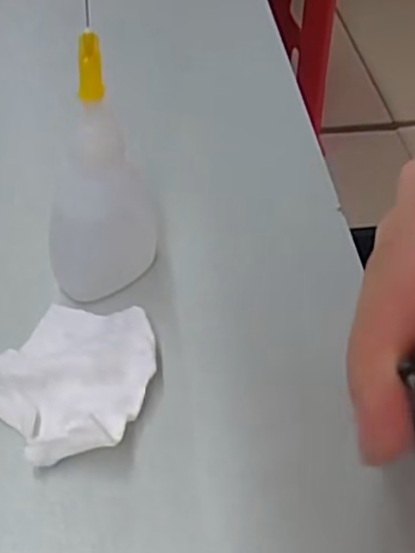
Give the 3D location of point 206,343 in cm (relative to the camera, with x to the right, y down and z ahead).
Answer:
(-0.1, 2.1, 21.5)

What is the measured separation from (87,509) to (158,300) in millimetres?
71

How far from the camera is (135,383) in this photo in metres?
0.19

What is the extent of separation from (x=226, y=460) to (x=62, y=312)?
69 mm

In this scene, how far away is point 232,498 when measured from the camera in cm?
18.6

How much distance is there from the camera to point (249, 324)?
223 mm

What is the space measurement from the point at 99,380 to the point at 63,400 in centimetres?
1.1

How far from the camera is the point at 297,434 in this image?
0.20 metres

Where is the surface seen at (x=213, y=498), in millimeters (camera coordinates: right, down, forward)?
(2, 61, 185)

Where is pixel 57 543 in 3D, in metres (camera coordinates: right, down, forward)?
(-0.039, 0.070, 0.173)

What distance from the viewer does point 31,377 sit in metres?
0.19

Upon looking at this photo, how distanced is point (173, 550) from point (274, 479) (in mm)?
35

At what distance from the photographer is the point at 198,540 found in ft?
0.58

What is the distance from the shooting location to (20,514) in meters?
0.18

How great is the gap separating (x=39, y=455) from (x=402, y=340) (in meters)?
0.10

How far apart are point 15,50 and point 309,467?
0.770 ft

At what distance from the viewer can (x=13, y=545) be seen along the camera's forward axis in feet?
0.56

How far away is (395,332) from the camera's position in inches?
5.19
